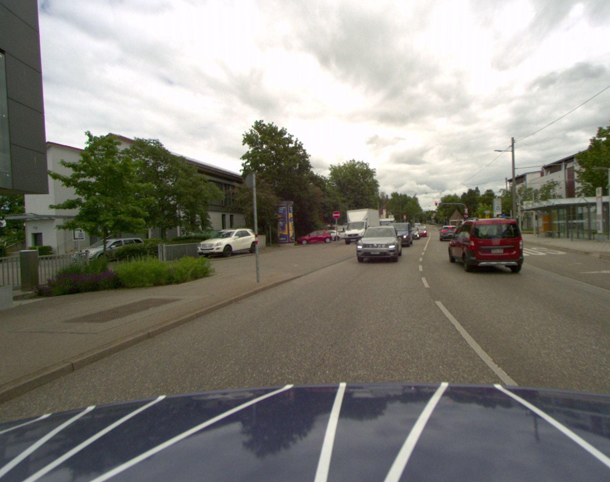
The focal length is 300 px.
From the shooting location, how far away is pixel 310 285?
908cm

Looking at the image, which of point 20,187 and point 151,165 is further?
point 151,165

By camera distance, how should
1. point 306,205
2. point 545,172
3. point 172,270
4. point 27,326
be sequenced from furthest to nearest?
point 545,172
point 306,205
point 172,270
point 27,326

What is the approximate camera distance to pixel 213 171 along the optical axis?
96.9 ft

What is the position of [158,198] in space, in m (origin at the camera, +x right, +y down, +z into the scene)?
(-9.89, -2.97, 22.36)

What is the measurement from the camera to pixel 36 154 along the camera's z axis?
8696 mm

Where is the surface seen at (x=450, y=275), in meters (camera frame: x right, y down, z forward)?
(4.80, 1.14, 9.34)

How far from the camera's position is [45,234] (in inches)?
1079

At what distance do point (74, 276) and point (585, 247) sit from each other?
20.6 meters

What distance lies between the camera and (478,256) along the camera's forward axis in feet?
26.9

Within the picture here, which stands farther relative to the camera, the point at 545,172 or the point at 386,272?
the point at 545,172

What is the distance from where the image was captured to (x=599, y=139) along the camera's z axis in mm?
26273

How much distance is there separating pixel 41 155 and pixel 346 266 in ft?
32.4

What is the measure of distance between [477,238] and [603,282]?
333cm

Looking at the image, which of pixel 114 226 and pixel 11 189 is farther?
pixel 114 226

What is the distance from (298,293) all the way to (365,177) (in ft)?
208

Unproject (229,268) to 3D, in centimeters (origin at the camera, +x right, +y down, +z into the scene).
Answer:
(-329, 126, 1432)

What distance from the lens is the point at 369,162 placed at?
68943 mm

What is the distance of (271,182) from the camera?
99.1 ft

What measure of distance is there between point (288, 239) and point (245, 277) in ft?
55.5

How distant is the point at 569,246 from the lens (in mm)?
13966

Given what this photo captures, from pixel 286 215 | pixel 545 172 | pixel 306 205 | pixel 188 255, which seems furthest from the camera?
pixel 545 172

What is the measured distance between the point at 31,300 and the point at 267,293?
22.6 feet
